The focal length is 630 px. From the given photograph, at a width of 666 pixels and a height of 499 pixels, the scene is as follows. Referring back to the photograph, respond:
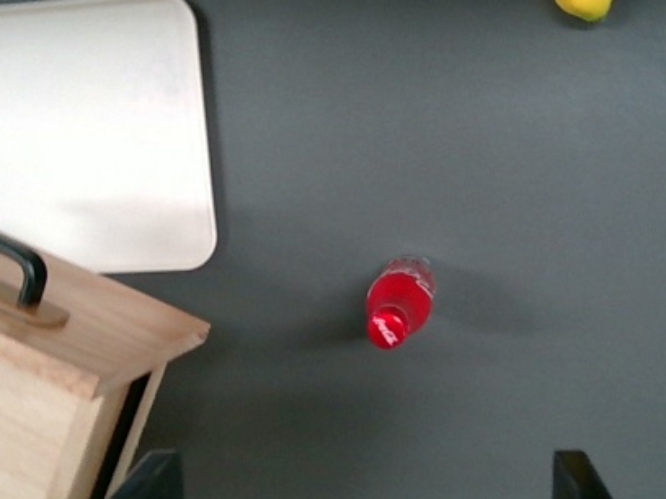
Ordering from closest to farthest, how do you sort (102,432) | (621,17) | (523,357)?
(102,432)
(621,17)
(523,357)

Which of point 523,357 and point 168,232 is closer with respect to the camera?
point 523,357

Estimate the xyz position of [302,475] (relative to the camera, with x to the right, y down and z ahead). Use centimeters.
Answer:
(-3.1, 23.9, 67.2)

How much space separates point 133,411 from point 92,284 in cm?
10.5

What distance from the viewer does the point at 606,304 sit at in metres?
0.583

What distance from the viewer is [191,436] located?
0.691m

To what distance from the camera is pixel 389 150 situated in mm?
604

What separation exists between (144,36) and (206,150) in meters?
0.126

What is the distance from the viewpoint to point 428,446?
639 mm

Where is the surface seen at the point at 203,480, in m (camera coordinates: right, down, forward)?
(-0.138, 0.250, 0.697)

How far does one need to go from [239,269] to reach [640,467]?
17.73 inches

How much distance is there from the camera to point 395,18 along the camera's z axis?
58.4 centimetres

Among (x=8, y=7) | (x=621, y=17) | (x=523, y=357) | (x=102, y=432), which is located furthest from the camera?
(x=8, y=7)

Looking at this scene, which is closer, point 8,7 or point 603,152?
point 603,152

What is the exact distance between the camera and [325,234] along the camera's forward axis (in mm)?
629

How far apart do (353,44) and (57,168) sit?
0.328 meters

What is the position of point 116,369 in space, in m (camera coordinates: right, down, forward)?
(-0.120, 0.067, 0.367)

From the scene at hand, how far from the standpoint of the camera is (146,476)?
0.134 metres

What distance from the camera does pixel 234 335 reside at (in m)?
0.664

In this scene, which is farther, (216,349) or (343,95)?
(216,349)

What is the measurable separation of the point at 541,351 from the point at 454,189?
7.11 inches

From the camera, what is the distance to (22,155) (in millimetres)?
679

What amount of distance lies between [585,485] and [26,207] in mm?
682
